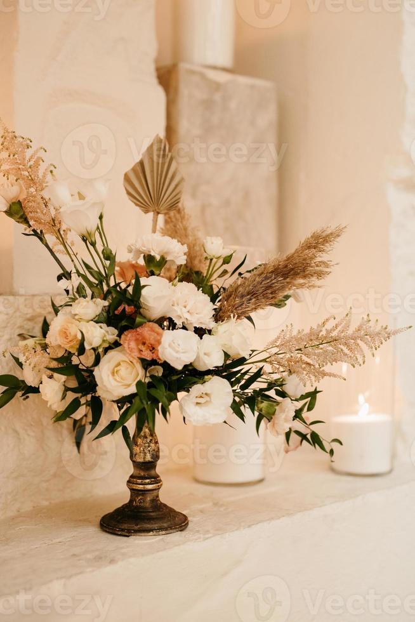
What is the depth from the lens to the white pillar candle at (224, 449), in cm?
127.0
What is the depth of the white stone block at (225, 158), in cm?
147.8
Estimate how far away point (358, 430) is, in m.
1.345
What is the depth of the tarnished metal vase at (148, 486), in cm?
100.7
